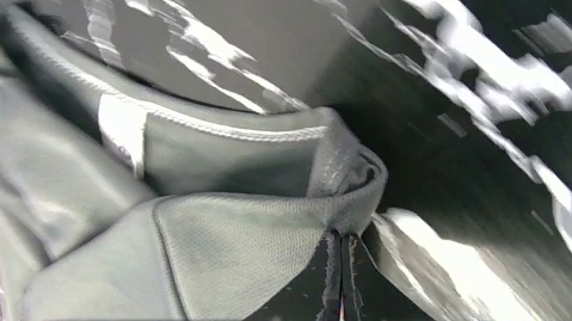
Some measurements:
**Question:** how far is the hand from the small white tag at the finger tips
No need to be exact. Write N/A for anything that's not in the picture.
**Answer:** About 107mm.

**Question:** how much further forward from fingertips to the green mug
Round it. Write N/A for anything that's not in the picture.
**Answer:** N/A

